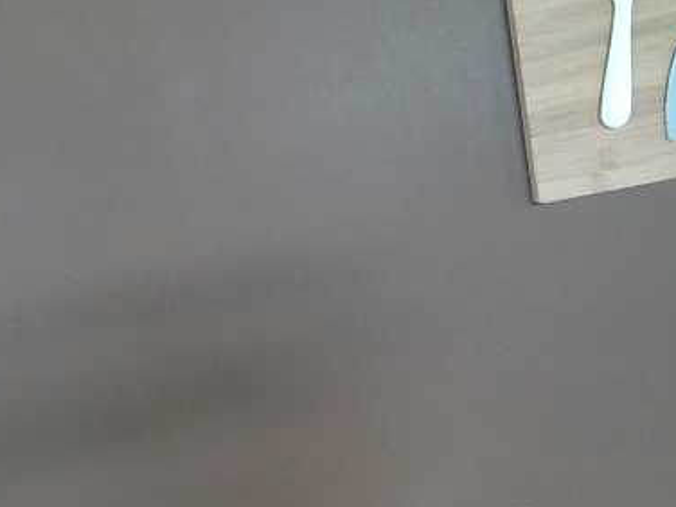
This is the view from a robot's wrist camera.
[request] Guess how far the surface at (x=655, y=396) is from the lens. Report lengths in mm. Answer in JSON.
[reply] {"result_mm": 632}
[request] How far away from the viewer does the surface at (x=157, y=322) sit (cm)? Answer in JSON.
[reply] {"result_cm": 61.2}
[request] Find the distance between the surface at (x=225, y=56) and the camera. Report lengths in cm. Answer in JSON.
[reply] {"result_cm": 58.6}
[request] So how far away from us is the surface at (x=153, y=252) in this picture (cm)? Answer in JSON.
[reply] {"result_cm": 60.4}
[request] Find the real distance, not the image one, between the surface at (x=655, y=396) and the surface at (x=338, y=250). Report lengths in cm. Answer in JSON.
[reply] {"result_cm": 30.9}
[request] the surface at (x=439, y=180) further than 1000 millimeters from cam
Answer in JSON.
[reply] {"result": false}
